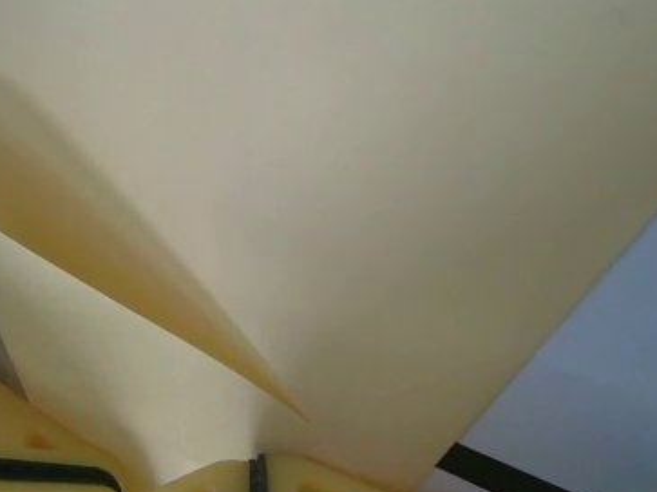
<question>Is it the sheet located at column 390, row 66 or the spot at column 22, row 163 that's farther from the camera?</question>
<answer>spot at column 22, row 163</answer>
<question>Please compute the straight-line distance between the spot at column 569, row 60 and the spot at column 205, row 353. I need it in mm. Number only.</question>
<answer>59</answer>
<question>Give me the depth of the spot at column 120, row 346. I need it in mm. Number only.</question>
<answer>106</answer>
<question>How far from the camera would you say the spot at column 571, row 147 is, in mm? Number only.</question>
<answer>66</answer>
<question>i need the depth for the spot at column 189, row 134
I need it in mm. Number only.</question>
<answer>89</answer>
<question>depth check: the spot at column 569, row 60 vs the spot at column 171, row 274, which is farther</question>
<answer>spot at column 171, row 274</answer>
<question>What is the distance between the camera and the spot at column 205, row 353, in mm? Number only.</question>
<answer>97</answer>
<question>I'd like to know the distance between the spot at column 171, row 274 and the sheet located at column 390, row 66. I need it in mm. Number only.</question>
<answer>43</answer>
